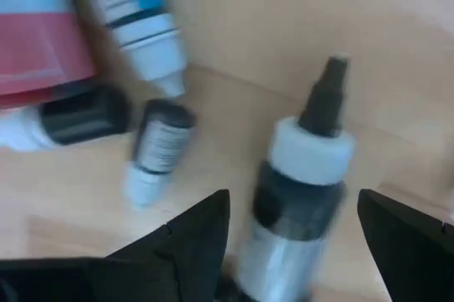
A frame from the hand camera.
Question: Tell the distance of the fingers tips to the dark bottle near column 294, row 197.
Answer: 14 mm.

